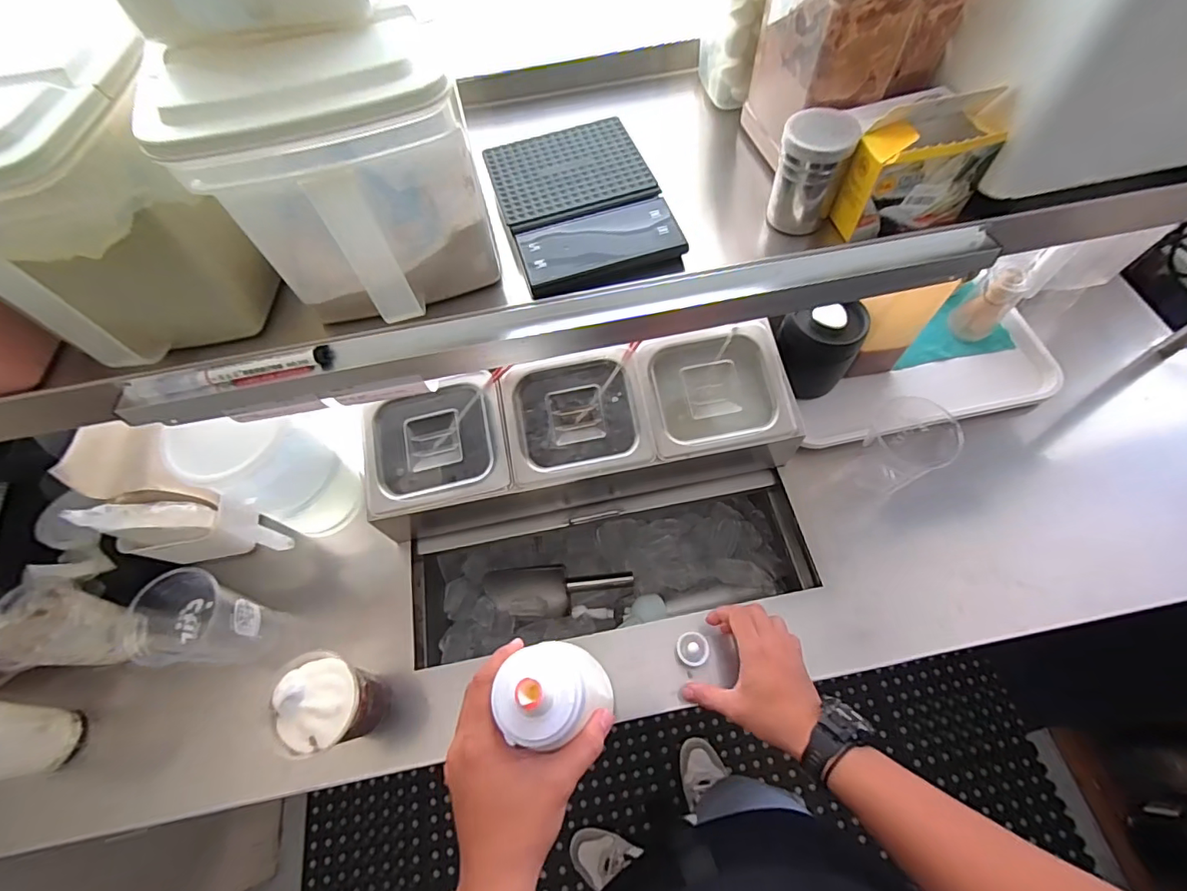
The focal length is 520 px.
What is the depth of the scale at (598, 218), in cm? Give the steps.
Endpoints: (508, 230), (660, 188)
Actual size ≈ 13.8 cm
Size in the image = √((660 - 508)² + (230 - 188)²) = 158 px
Distance = focal length × actual size / size in the image = 520 × 13.8 / 158 = 45.4 cm
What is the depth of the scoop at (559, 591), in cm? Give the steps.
Endpoints: (483, 590), (634, 583)
Actual size ≈ 24.8 cm
Size in the image = √((634 - 483)² + (590 - 583)²) = 151 px
Distance = focal length × actual size / size in the image = 520 × 24.8 / 151 = 85.4 cm
